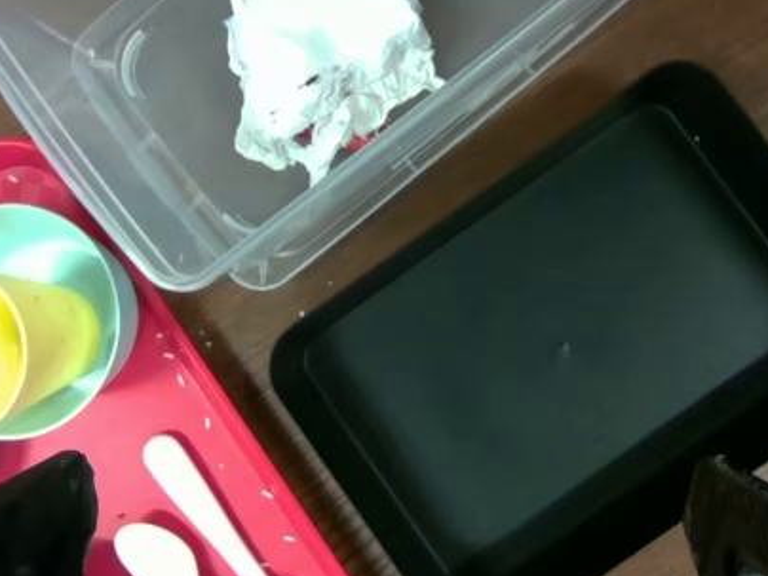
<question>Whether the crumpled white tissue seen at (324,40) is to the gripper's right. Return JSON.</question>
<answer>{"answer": false}</answer>
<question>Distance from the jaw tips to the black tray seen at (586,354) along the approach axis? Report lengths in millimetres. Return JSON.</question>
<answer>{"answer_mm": 216}</answer>
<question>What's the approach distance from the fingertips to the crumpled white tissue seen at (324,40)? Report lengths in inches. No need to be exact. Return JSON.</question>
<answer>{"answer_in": 10}</answer>
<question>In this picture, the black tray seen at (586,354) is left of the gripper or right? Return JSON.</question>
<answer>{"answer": "right"}</answer>
